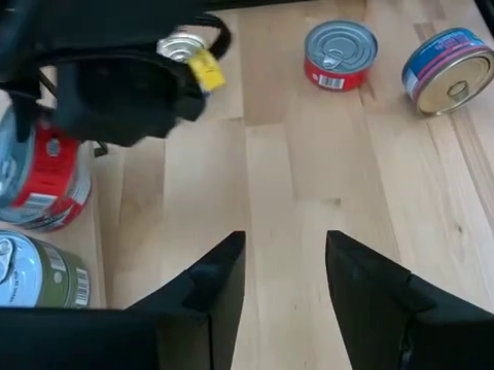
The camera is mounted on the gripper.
(1) Which way, left or right, should the robot turn its wrist to bring the silver lid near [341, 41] to the middle of the picture?
Solution: right
(2) If you covered the half of the photo that doesn't show the silver lid, which half would stay visible, right or left?
Solution: right
